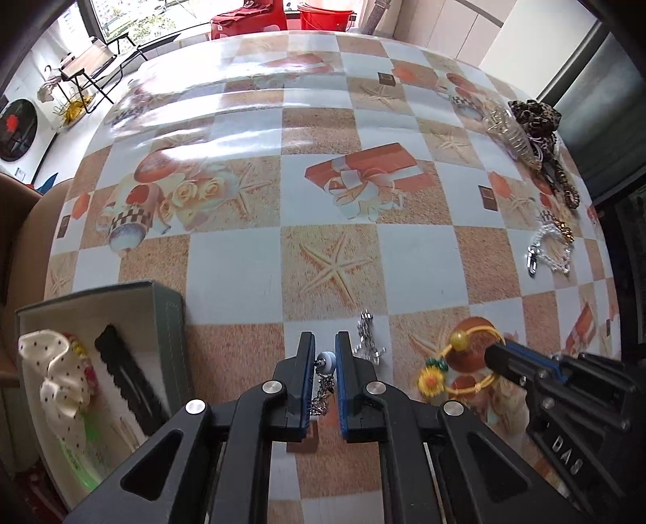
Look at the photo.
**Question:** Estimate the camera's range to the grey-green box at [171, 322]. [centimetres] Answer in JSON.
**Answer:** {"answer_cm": 12}

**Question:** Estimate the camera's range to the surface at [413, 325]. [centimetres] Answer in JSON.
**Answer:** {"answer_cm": 16}

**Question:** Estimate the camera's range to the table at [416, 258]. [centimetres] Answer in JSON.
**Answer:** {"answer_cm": 17}

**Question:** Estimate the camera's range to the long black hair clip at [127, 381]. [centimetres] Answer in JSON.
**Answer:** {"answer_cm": 12}

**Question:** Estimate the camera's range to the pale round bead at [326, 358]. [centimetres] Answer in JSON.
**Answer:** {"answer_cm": 13}

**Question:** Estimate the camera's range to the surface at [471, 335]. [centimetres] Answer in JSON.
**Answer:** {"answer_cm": 16}

